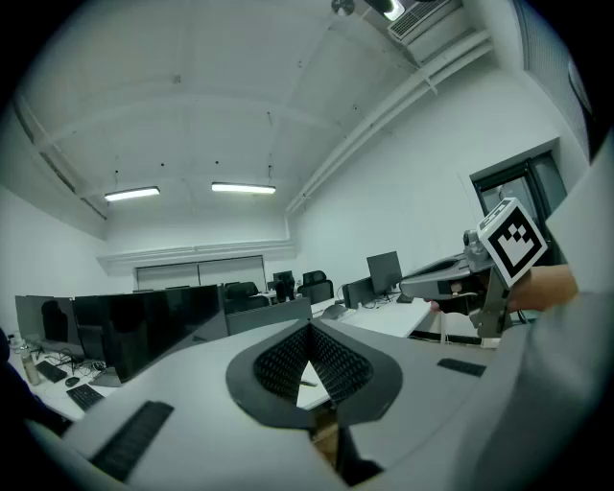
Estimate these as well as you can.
Input: How far from the camera would you say pixel (200, 159) is in feet?
Output: 7.0 ft.
Input: Pixel (352, 224) to pixel (419, 190), how far in feet?
Output: 4.0 ft.
Input: Can you measure pixel (381, 130) to pixel (338, 251) in feet?
Output: 7.4 ft.
Input: Quick one: depth of pixel (419, 190) in feet?
Output: 4.8 ft.
Input: Report the depth difference of pixel (239, 257) with respect to pixel (352, 224). (Unit: feet)
Output: 4.6 ft.
Input: Please determine how far apart pixel (200, 159) and pixel (299, 131) are. (Unit: feet)
Output: 6.4 ft.
Input: What's the extra depth of pixel (338, 251) beyond pixel (381, 130) in feet?
Output: 3.6 ft.
Input: Is pixel (299, 131) nearer than 12 ft to the camera or not? True or false?
Output: True.
